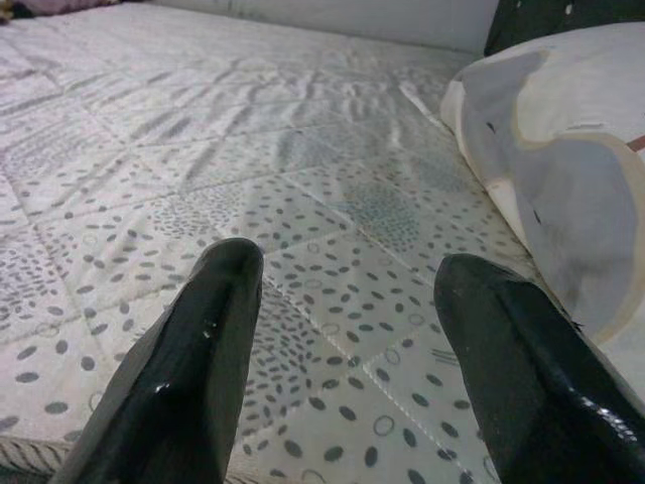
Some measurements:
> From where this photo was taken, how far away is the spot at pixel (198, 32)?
That's 98.6 cm.
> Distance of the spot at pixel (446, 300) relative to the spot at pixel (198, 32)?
Estimated: 108.0 cm.
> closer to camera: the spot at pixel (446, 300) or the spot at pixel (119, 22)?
I'd say the spot at pixel (446, 300).
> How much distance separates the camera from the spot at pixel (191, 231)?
Its depth is about 29.6 cm.
